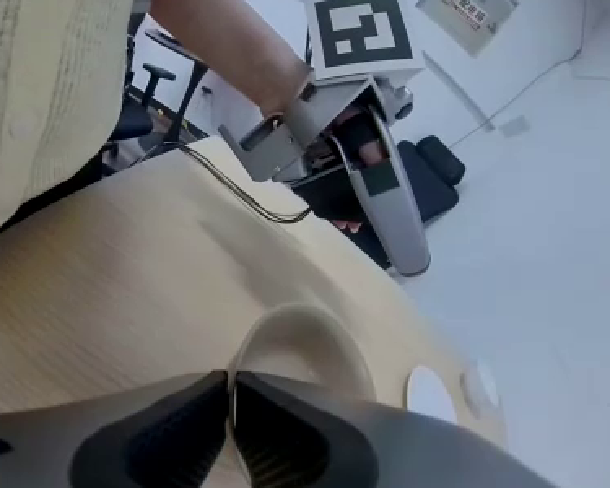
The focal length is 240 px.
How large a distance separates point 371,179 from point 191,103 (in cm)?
214.1

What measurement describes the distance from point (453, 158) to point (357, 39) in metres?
1.708

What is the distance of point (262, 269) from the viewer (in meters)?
0.248

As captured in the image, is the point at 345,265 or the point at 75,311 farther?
the point at 345,265

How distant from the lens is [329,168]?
0.654ft

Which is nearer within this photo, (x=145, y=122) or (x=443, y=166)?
(x=145, y=122)

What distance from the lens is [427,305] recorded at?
4.028 feet

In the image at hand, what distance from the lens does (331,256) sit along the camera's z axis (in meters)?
0.365

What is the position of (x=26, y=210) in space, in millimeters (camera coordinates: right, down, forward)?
(-198, -28, 105)

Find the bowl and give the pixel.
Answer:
(305,332)

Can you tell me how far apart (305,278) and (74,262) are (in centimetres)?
23.1

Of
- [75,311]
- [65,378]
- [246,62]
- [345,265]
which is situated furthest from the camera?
[345,265]

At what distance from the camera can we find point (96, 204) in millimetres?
155

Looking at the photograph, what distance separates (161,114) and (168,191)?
2137 mm

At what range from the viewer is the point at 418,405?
282 mm

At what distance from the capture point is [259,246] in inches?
10.57

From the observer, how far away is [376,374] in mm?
269

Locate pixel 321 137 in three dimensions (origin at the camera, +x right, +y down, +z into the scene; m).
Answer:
(0.013, -0.072, 0.165)
